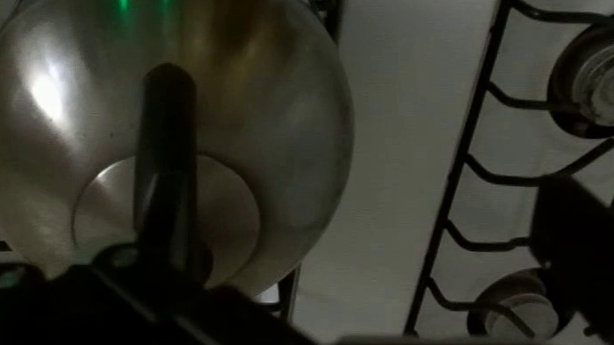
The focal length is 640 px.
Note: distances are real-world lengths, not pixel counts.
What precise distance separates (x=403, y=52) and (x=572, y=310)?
299 millimetres

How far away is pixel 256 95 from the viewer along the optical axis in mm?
262

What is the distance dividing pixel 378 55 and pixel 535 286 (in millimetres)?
263

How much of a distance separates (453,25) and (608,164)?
6.97 inches

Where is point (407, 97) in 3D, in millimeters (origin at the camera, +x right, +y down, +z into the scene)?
(66, -50, 438)

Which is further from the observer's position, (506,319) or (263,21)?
(506,319)

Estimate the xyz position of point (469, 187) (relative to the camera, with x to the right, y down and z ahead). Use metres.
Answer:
(0.117, 0.010, 0.491)

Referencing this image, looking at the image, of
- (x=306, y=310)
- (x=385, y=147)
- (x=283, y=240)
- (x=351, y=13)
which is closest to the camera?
(x=283, y=240)

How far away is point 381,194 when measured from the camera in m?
0.480

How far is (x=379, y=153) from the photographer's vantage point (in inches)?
18.10

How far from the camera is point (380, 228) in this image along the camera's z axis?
1.633 ft

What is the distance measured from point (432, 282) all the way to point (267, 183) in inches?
11.73

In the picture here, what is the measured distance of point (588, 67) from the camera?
1.479 ft

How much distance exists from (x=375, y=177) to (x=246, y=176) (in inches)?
8.59

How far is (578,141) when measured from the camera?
0.487 m

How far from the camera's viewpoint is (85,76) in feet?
0.803

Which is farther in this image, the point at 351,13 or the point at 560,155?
the point at 560,155

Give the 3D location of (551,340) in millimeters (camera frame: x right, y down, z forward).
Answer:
(209, 144, 599)

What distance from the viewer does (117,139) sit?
0.794 ft

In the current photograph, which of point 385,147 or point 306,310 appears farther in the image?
point 306,310

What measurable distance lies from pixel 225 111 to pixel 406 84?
20.6 centimetres

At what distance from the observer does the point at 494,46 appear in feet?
1.405

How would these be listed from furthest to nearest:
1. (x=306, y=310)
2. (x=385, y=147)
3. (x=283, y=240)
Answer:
(x=306, y=310) → (x=385, y=147) → (x=283, y=240)
